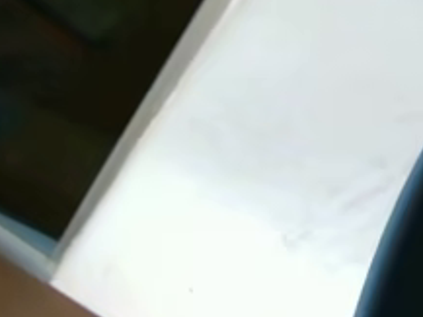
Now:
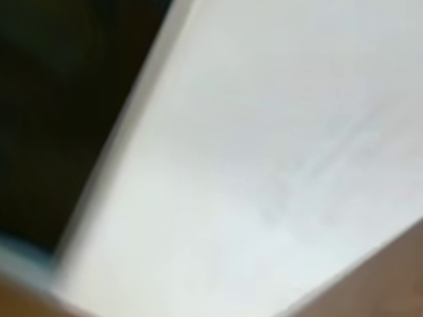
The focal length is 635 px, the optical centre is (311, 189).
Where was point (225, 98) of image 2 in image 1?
[258, 110]
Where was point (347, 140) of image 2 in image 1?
[397, 178]
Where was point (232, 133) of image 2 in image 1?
[262, 149]
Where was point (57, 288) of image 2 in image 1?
[56, 277]
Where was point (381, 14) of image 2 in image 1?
out of view
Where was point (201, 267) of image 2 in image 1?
[210, 283]
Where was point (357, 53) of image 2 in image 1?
out of view
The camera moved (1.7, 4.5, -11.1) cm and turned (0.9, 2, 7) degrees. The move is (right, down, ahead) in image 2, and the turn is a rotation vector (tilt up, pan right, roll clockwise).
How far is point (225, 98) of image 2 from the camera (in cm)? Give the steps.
In image 1: (258, 110)
Lens distortion: small
Without the rotation = (258, 110) rotated by (-0.9, -2, -7) degrees = (227, 128)
Parallax in y = 128 − 98 = 30 px
Pixels from centre = 128 − 189 = -61 px
Depth = (focal length × move down − pixels from centre × move ahead) ÷ parallax = (635 × 4.5 − (-61) × (-11.1)) ÷ 30 = (2857.5 − 677.1) ÷ 30 = 2180.4 ÷ 30 = 72.7 cm
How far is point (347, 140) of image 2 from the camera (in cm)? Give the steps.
In image 1: (397, 178)
Lens distortion: small
Without the rotation = (397, 178) rotated by (-0.9, -2, -7) degrees = (373, 179)
Parallax in y = 179 − 140 = 39 px
Pixels from centre = 179 − 189 = -10 px
Depth = (focal length × move down − pixels from centre × move ahead) ÷ parallax = (635 × 4.5 − (-10) × (-11.1)) ÷ 39 = (2857.5 − 111) ÷ 39 = 2746.5 ÷ 39 = 70.4 cm
